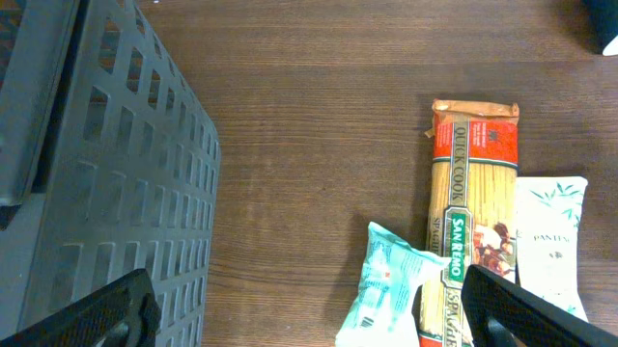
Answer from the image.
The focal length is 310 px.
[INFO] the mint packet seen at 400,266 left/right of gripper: Right.
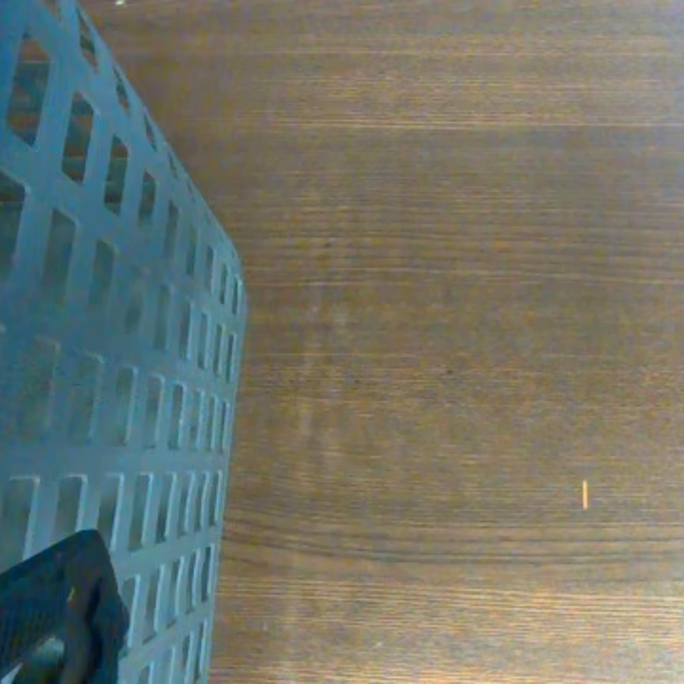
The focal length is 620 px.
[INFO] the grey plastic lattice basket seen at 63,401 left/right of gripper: Left.
